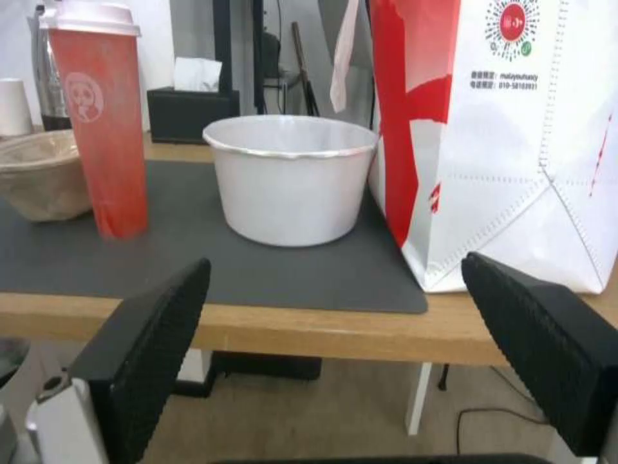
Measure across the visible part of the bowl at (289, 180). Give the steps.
Real span ≈ 18.4 cm
Opposite edges: (216, 179), (365, 183)
Span in the image = √((365 - 216)² + (183 - 179)²) = 149 px
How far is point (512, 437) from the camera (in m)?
1.232
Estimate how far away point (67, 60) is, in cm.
30.3
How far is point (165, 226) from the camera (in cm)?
40.7
